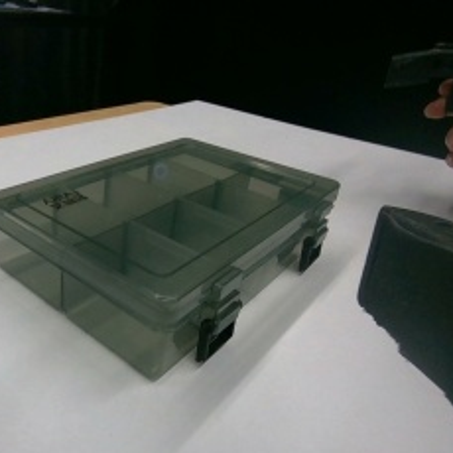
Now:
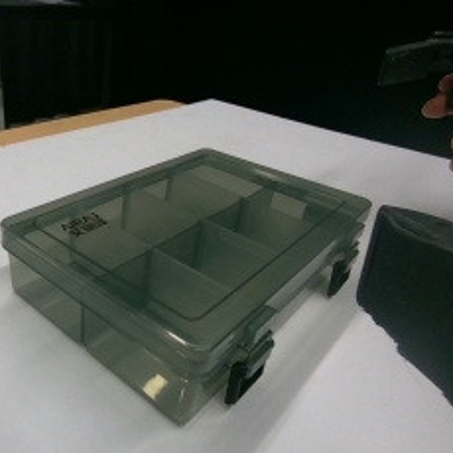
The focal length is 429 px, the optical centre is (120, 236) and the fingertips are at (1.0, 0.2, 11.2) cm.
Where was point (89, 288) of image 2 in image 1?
[68, 252]
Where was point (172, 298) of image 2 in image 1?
[144, 259]
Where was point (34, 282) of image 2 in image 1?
[20, 257]
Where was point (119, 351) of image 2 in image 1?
[97, 315]
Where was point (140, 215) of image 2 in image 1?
[121, 194]
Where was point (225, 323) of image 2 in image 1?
[192, 280]
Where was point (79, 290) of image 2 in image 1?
[58, 255]
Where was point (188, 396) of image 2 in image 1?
[158, 348]
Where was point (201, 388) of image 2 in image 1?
[170, 338]
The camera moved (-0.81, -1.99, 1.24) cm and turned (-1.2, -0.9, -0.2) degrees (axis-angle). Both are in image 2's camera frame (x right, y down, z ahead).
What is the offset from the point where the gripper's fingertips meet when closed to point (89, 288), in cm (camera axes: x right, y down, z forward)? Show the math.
Match in image 1: (68, 252)
Lens distortion: small
Corrected for the turn = (68, 252) rotated by (1.2, 0.9, 0.2) degrees = (75, 243)
Shift in y = 243 - 288 = -45 px
Pixels from centre = 243 - 236 = 7 px
Depth = (focal length · move down - pixels from centre · move ahead) / shift = (429 · (-1.99) - 7 · 1.24) / (-45) = (-853.71 - 8.68) / (-45) = -862.39 / (-45) = 19.2 cm
Right of the camera = (x - centre x) · depth / focal length = (89 - 120) · 19.2 / 429 = -1.4 cm
Down from the camera = (y - centre y) · depth / focal length = (288 - 236) · 19.2 / 429 = 2.3 cm
Offset = (right, down, depth) - fingertips = (-1.4, 2.3, 19.2) - (1.0, 0.2, 11.2) = (-2.4, 2.1, 8.0) cm
Would the fingertips close on that exact spot? no
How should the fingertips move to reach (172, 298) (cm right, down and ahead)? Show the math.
Match in image 1: (144, 259)
Lens distortion: small
Corrected for the turn = (144, 259) rotated by (1.2, 0.9, 0.2) degrees = (151, 250)
Shift in y = 250 - 298 = -48 px
Pixels from centre = 250 - 236 = 14 px
Depth = (focal length · move down - pixels from centre · move ahead) / shift = (429 · (-1.99) - 14 · 1.24) / (-48) = (-853.71 - 17.36) / (-48) = -871.07 / (-48) = 18.1 cm
Right of the camera = (x - centre x) · depth / focal length = (172 - 120) · 18.1 / 429 = 2.2 cm
Down from the camera = (y - centre y) · depth / focal length = (298 - 236) · 18.1 / 429 = 2.6 cm
Offset = (right, down, depth) - fingertips = (2.2, 2.6, 18.1) - (1.0, 0.2, 11.2) = (1.2, 2.4, 6.9) cm
Would the fingertips close on that exact spot? no
